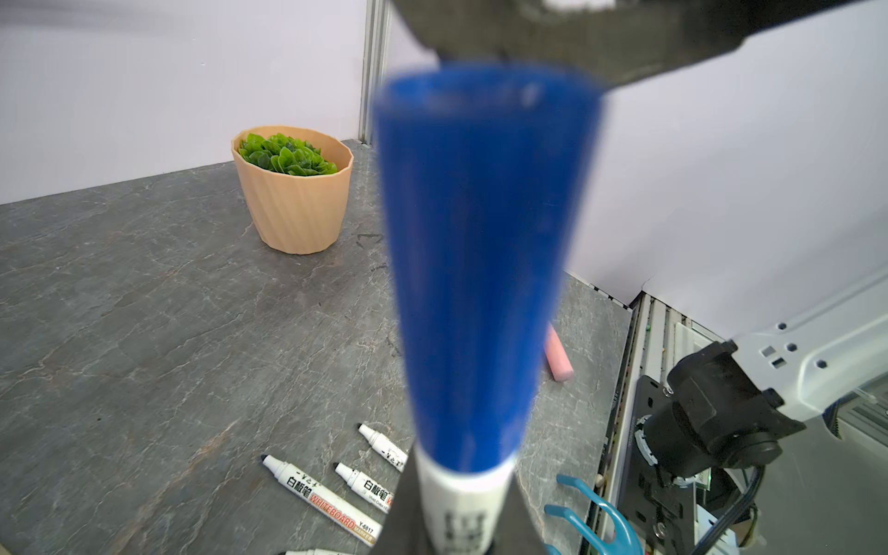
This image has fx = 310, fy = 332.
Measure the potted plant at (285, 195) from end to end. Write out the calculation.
Real size ≈ 16.1 cm
Endpoints: (278, 250), (295, 127)
Apparent size = √((295 − 278)² + (250 − 127)²) = 124 px
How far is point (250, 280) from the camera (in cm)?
38.3
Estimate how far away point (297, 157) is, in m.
0.369
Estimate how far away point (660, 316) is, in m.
0.567
